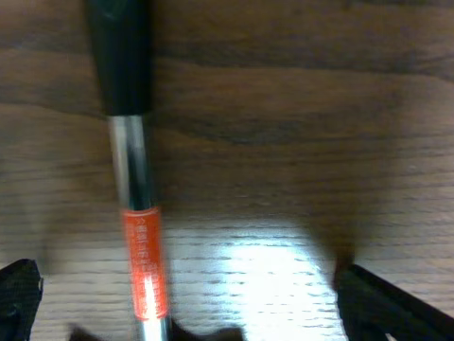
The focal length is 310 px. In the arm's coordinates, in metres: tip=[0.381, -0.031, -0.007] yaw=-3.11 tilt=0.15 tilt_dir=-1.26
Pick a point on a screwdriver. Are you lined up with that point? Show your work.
Screwdriver: at (117, 17)
Where the gripper would land: (188, 271)
Offset right in the picture ~ -0.016 m
Offset up in the picture ~ 0.073 m
Picture right, in the arm's axes = (cos(yaw), sin(yaw)) = (cos(-3.11), sin(-3.11)) = (-1.000, -0.032)
Picture up, in the arm's axes = (-sin(yaw), cos(yaw)) = (0.032, -1.000)
Move = offset right * picture right + offset up * picture up = -0.016 * (-1.000, -0.032) + 0.073 * (0.032, -1.000) = (0.018, -0.072) m
Target = tip + move = (0.381, -0.031) + (0.018, -0.072) = (0.399, -0.103) m
Length of the move = sqrt(0.018**2 + (-0.072)**2) = 0.074 m
Lined up (within 0.02 m)? 0.074 >= 0.02, so no
